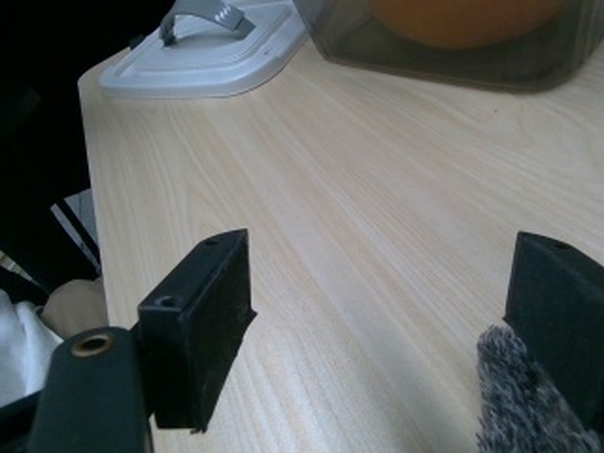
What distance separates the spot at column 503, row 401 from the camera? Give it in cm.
Close to 12.0 cm.
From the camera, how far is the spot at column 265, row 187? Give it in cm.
I'd say 25.4 cm.
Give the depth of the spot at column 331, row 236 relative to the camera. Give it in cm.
Approximately 20.8 cm.
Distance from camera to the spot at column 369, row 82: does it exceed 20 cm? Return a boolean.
True
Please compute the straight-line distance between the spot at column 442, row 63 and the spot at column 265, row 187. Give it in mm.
About 132 mm.
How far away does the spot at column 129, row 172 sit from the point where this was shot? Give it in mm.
Roughly 330 mm from the viewpoint.
